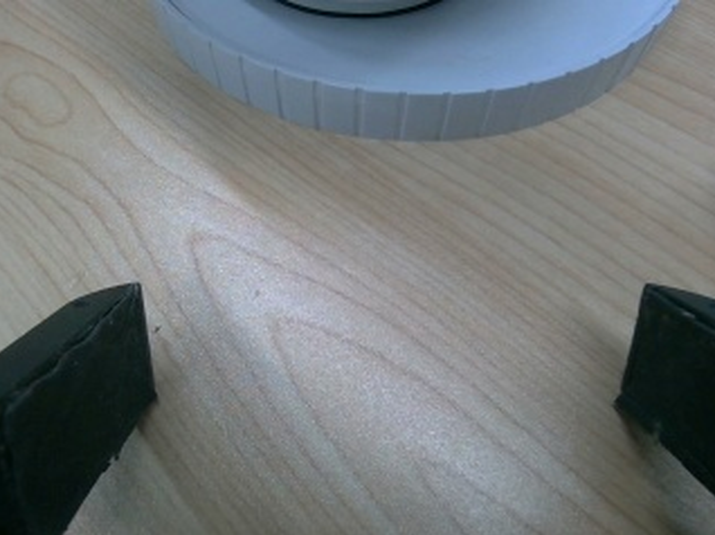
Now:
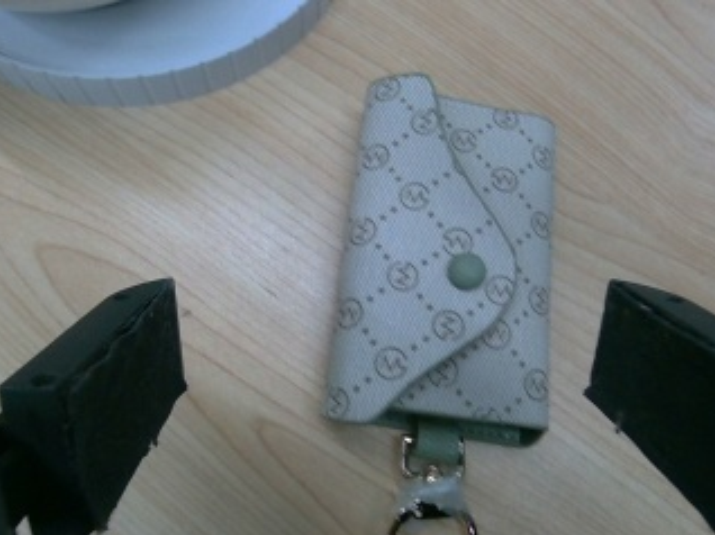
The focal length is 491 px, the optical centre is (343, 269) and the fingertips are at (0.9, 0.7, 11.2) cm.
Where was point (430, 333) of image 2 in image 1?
out of view
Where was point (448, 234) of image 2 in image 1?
out of view
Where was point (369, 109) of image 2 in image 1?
out of view
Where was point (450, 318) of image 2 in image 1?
out of view
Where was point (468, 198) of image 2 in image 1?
out of view
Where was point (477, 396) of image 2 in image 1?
out of view
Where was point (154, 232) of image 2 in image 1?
[446, 315]
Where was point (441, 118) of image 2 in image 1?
out of view
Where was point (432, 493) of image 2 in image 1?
out of view
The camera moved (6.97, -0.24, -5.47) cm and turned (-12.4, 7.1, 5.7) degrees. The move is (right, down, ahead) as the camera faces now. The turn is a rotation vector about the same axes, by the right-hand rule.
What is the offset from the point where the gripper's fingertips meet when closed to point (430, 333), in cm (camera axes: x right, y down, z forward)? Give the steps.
In image 1: out of view, so can't triangulate
Depth ≈ 12.9 cm
Right of the camera = (x − centre x) × depth / focal length = (430 − 343) × 12.9 / 491 = 2.3 cm
Down from the camera = (y − centre y) × depth / focal length = (333 − 269) × 12.9 / 491 = 1.7 cm
Offset = (right, down, depth) − fingertips = (2.3, 1.7, 12.9) − (0.9, 0.7, 11.2) = (1.4, 1.0, 1.7) cm
Between the fingers? maybe
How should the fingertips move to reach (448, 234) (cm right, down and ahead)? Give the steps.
In image 1: out of view, so can't triangulate
Depth ≈ 13.7 cm
Right of the camera = (x − centre x) × depth / focal length = (448 − 343) × 13.7 / 491 = 2.9 cm
Down from the camera = (y − centre y) × depth / focal length = (234 − 269) × 13.7 / 491 = -1.0 cm
Offset = (right, down, depth) − fingertips = (2.9, -1.0, 13.7) − (0.9, 0.7, 11.2) = (2.0, -1.7, 2.5) cm
Between the fingers? no
